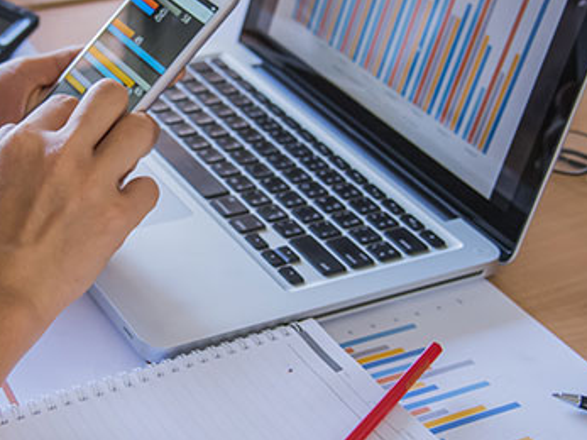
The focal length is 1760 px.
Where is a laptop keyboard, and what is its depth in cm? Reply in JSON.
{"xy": [279, 181], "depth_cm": 108.9}
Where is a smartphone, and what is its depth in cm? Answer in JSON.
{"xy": [154, 31], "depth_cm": 104.1}
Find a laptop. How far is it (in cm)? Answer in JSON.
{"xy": [383, 71], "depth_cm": 113.7}
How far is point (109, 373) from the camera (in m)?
0.959
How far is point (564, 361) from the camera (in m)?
0.988
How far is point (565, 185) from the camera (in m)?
1.150
